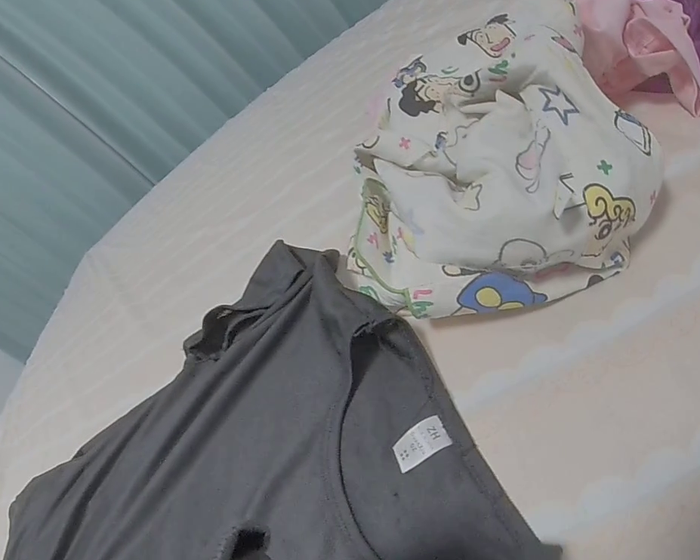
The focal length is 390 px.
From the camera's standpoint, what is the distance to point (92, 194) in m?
1.569

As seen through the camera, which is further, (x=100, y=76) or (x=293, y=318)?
(x=100, y=76)

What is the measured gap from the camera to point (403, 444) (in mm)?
211

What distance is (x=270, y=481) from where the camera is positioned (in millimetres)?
228

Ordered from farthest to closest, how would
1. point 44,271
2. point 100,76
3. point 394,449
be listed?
point 44,271
point 100,76
point 394,449

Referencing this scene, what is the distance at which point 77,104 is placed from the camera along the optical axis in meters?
1.316

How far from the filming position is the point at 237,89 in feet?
4.796

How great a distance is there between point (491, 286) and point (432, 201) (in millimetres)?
56

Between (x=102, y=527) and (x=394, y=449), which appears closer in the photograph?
(x=394, y=449)

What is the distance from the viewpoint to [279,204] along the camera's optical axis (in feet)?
1.713

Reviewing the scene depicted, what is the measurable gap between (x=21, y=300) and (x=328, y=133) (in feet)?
7.401

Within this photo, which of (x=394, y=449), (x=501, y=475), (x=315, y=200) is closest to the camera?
(x=501, y=475)

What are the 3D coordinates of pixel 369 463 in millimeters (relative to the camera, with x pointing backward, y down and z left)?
(-214, 102, -16)

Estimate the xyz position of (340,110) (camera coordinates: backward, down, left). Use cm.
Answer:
(-63.8, -26.7, 0.3)

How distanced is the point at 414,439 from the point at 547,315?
4.12 inches

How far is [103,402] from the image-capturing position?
1.402 ft

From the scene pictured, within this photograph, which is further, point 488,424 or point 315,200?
point 315,200

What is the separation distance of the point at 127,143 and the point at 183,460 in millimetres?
1611

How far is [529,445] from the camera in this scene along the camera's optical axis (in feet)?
0.609

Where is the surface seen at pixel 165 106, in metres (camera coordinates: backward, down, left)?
(-1.429, -0.722, 0.664)

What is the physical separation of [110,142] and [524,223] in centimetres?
172.3

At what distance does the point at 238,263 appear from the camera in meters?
0.472

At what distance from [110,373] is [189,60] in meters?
1.330
